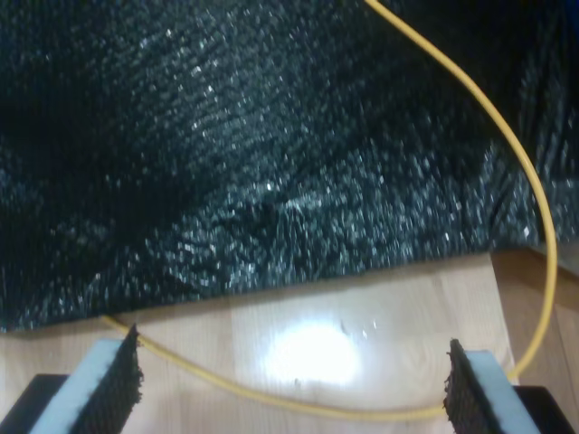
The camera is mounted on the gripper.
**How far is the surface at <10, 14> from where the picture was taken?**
41.8 centimetres

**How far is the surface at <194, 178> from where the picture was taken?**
39.2 centimetres

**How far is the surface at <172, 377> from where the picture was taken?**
42.9 centimetres

